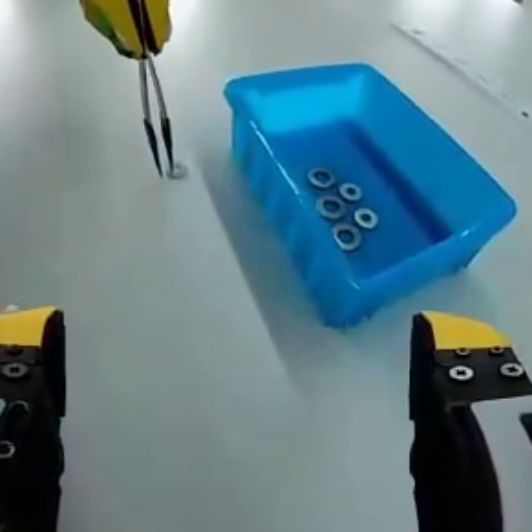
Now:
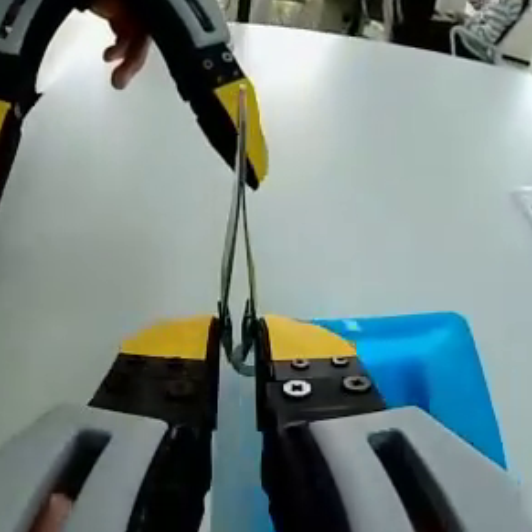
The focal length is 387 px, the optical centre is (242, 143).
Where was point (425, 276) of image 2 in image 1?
hidden
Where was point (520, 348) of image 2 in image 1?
[431, 116]
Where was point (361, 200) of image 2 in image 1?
[262, 45]
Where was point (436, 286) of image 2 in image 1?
hidden
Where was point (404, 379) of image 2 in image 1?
[341, 138]
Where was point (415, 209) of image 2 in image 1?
[308, 45]
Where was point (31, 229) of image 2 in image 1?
[0, 125]
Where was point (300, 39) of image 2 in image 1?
out of view
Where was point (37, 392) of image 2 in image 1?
[46, 228]
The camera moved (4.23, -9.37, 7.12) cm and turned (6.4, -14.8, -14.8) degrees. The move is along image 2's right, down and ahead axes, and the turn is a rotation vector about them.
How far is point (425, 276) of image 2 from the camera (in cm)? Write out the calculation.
In image 1: hidden, so can't triangulate
Depth ~ 27.6 cm
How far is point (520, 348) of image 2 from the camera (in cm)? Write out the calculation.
In image 1: (431, 116)
Lens distortion: too large to triangulate
Depth ~ 21.3 cm
